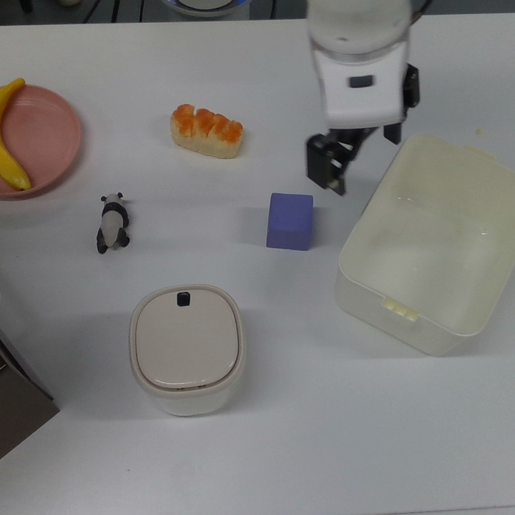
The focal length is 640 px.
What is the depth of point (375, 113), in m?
0.53
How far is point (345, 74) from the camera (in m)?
0.54
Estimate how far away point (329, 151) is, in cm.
63.1
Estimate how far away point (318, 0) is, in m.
0.49
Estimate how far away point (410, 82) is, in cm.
65.9
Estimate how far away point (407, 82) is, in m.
0.66
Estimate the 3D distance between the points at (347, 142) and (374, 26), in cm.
16.2
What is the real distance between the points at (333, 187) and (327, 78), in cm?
18.3
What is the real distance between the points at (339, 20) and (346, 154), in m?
0.18
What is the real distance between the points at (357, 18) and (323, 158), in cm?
16.4
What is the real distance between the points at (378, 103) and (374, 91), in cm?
1.1
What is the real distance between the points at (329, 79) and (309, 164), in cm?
13.8
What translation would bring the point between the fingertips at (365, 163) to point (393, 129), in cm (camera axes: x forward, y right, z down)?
-1.2, 3.0, -3.6
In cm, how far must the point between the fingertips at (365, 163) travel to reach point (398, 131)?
5.0
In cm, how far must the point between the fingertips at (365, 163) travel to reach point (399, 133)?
5.0
